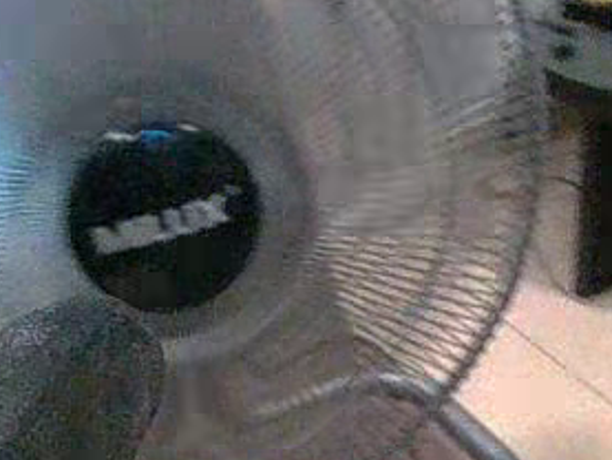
- point (409, 262) or point (34, 56) in front: Point (34, 56).
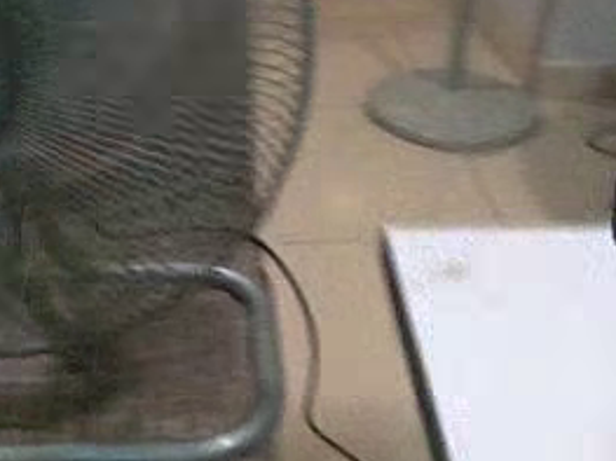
- point (265, 368) or point (155, 113) in front: Point (155, 113).
